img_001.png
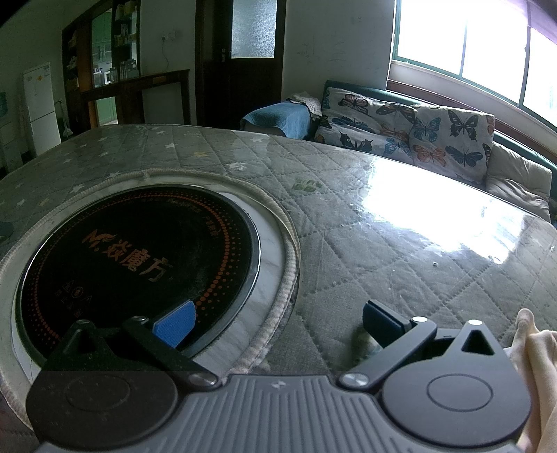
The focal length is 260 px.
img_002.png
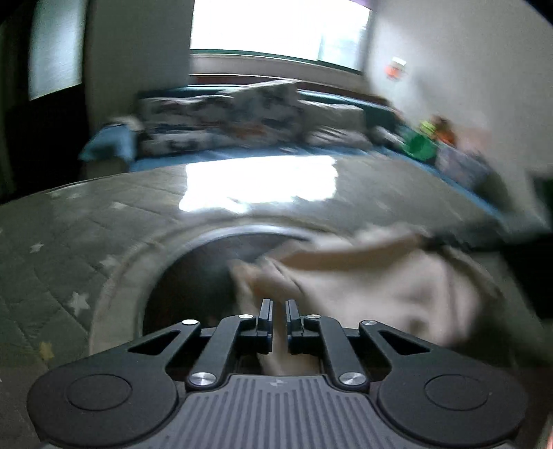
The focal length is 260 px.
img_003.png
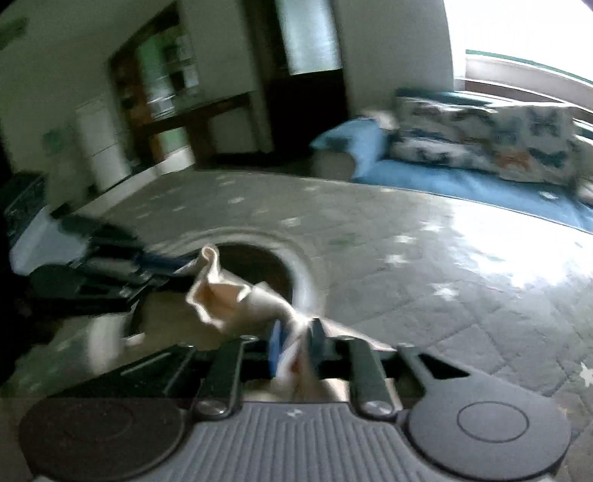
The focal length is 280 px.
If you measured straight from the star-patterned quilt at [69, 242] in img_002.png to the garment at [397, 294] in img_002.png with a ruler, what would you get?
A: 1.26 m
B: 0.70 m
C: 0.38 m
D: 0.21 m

C

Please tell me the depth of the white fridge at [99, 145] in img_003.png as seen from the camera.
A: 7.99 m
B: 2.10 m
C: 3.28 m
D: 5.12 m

C

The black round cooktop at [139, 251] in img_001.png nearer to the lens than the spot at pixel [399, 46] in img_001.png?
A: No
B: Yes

B

